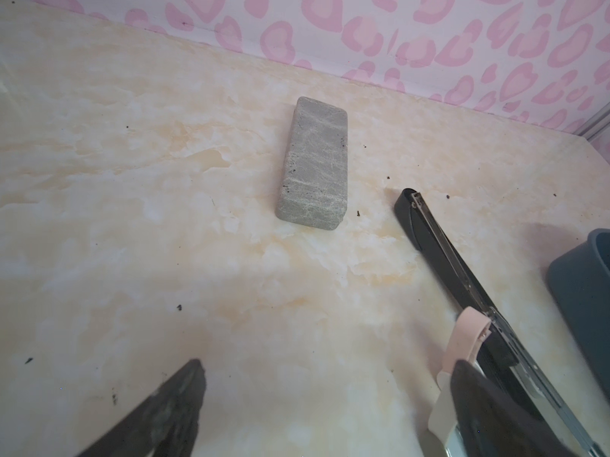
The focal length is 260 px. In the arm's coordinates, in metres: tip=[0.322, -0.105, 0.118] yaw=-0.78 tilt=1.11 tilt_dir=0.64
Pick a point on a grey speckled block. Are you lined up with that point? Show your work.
Grey speckled block: at (313, 197)
Where the gripper would land if it went straight down: (277, 400)
Error right in the picture: about 0.013 m
Error up in the picture: about 0.148 m
Picture right, in the arm's axes = (cos(yaw), sin(yaw)) = (cos(-0.78), sin(-0.78)) = (0.711, -0.703)
Picture up, in the arm's axes = (-sin(yaw), cos(yaw)) = (0.703, 0.711)
Move = error right * picture right + error up * picture up = 0.013 * (0.711, -0.703) + 0.148 * (0.703, 0.711) = (0.113, 0.096) m
Goal = tip + move = (0.322, -0.105) + (0.113, 0.096) = (0.435, -0.009) m
Distance to move = sqrt(0.113^2 + 0.096^2) = 0.148 m
Lined up (within 0.02 m)? 0.148 >= 0.02, so no
